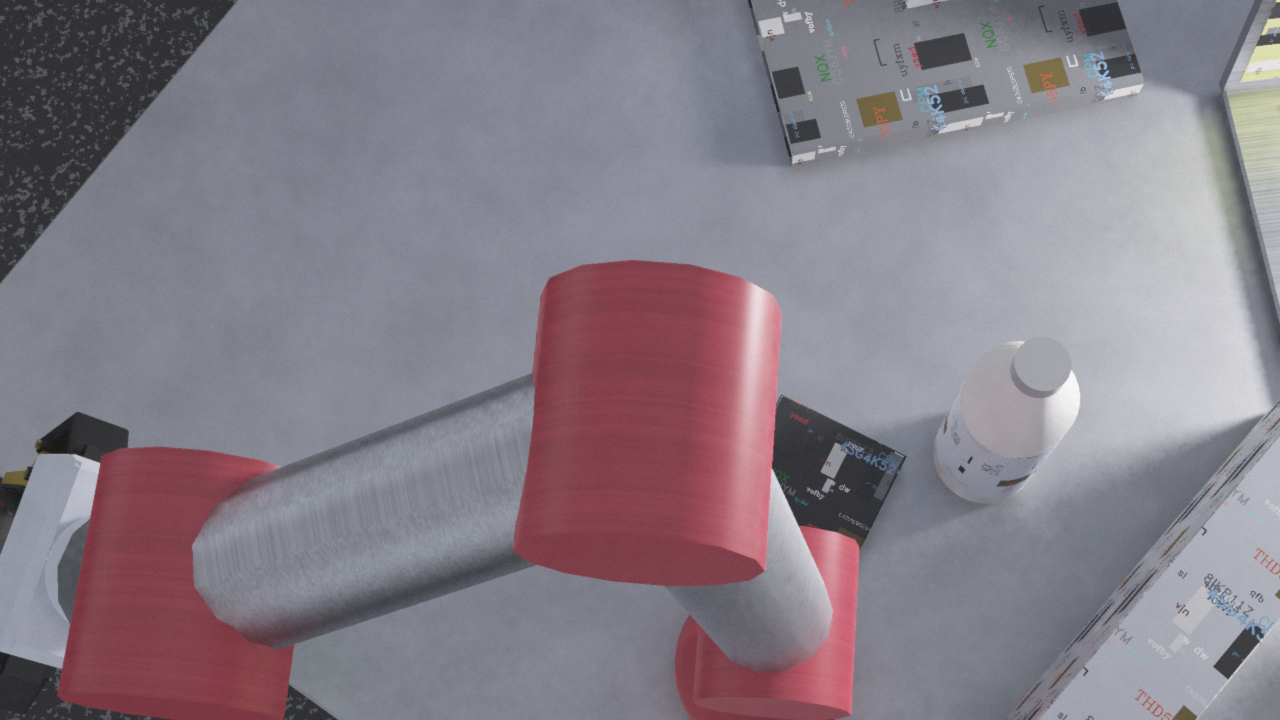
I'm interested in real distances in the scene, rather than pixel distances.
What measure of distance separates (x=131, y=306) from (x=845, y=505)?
477mm

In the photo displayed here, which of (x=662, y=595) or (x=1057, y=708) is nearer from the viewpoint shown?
(x=1057, y=708)

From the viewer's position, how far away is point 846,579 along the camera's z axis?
2.888 feet

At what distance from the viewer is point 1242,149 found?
1.144 metres

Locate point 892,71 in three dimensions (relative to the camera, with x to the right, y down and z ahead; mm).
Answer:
(167, -191, 1157)

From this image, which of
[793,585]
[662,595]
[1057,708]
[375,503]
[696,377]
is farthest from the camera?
[662,595]

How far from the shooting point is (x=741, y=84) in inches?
46.41

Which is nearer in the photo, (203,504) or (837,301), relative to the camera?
(203,504)

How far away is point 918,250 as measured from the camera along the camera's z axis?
114.0 centimetres

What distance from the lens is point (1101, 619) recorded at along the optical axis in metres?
0.986

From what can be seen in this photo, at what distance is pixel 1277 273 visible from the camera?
111.7 centimetres

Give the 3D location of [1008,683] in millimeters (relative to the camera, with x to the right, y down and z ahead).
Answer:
(221, 194, 1053)

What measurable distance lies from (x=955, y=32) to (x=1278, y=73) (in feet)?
0.692

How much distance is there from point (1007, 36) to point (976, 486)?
31.3cm

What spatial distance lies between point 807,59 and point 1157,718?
50.3 cm

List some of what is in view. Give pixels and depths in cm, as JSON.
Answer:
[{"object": "bottle", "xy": [1007, 419], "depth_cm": 95.2}]

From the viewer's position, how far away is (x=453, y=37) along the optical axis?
3.916ft

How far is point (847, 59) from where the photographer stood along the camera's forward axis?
1160 millimetres
